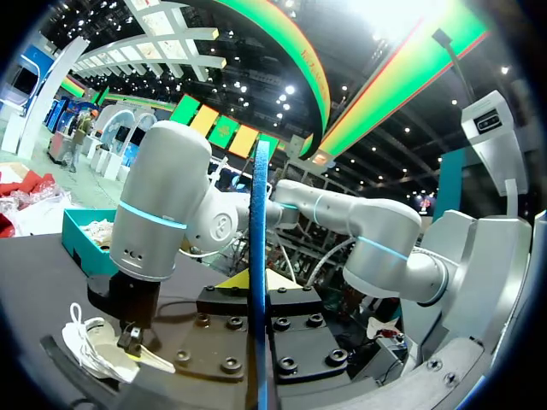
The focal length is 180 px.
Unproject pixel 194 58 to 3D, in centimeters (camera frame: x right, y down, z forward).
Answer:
(-227.7, -464.2, 407.5)

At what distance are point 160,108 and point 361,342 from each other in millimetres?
9531

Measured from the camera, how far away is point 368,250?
0.277m

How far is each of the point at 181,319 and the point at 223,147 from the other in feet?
23.421

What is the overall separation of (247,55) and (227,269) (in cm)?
567.3

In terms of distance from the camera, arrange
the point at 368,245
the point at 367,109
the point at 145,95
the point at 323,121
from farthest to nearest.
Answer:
the point at 145,95
the point at 323,121
the point at 367,109
the point at 368,245

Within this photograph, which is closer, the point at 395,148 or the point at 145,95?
the point at 395,148

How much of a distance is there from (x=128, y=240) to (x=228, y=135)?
7.476 meters

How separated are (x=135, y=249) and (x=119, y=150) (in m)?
6.102

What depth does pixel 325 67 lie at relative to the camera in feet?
12.429

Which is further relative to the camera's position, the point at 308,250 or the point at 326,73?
the point at 326,73

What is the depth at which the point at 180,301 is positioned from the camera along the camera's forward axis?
0.537 meters

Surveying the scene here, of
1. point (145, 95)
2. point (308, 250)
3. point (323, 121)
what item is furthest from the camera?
point (145, 95)

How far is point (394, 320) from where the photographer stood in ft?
4.369

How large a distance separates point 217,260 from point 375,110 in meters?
5.126

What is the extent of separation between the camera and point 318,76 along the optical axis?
3.734 meters

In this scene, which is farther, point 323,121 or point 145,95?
point 145,95

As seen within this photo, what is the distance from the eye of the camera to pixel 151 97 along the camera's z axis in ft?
20.963

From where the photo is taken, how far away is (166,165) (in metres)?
0.166

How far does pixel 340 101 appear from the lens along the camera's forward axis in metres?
4.730

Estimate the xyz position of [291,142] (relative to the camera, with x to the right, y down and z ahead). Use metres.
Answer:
(1.080, -2.510, 7.118)

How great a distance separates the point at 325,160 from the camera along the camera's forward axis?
693.0cm

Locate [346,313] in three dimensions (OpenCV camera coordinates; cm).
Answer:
(128.7, 176.1, 227.3)
